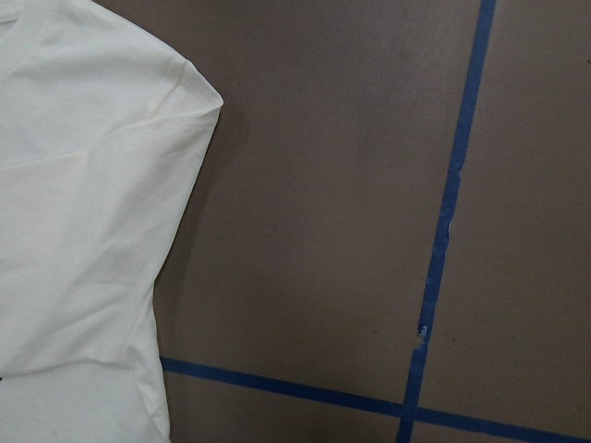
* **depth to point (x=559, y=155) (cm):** 29.6
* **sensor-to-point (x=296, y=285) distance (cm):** 30.6
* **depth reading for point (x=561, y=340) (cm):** 29.7
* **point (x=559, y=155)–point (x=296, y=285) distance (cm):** 20.5
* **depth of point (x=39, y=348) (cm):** 30.7
